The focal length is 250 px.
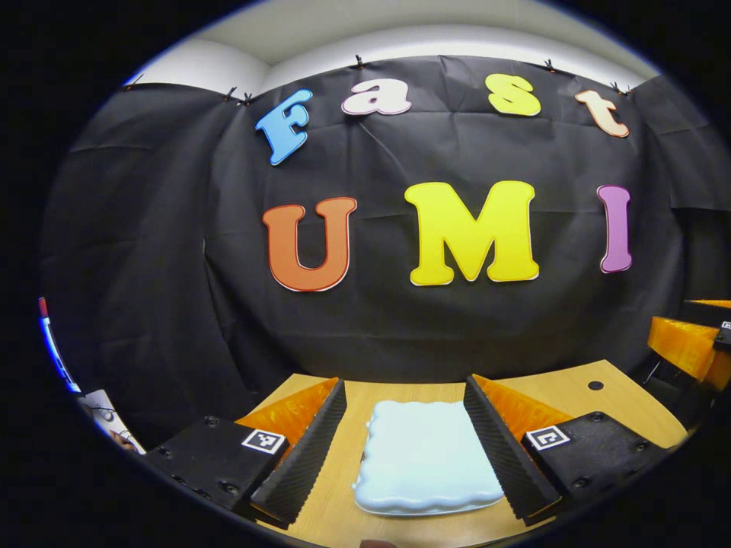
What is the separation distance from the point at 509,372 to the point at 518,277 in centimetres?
32.1

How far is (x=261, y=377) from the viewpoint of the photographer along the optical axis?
778 millimetres

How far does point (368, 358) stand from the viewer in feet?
2.137

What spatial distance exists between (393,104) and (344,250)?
0.543 metres

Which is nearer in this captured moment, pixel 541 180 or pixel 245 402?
pixel 541 180

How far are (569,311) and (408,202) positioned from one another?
1.818 feet

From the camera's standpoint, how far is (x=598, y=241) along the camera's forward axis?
0.427 m

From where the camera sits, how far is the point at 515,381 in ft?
1.693

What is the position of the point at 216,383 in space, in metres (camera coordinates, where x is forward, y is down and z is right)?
(0.716, 0.459, -0.595)

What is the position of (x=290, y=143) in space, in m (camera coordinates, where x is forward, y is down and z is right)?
(0.682, -0.488, -0.271)

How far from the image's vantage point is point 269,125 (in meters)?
0.694

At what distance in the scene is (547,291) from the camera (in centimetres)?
49.0

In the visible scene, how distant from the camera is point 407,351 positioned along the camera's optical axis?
619 mm

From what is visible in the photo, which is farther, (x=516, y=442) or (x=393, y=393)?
(x=393, y=393)

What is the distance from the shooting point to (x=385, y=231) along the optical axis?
2.001 ft

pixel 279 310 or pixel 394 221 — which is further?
pixel 279 310

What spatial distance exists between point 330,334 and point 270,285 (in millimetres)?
254
